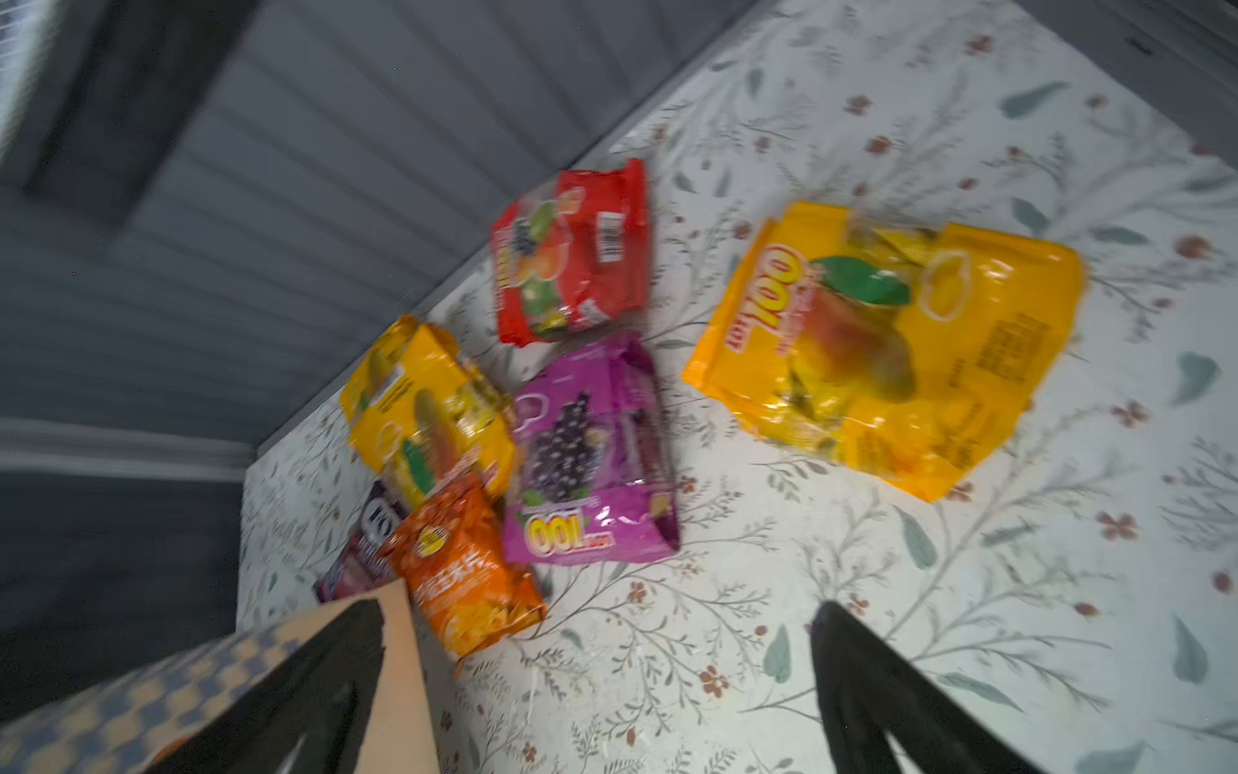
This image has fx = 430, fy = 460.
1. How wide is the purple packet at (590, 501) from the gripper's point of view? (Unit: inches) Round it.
around 4 inches
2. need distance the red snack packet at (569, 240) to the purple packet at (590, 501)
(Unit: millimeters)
around 208 millimeters
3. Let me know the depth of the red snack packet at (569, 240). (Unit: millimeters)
around 379 millimeters
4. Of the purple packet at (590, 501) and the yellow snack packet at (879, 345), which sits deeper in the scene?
the purple packet
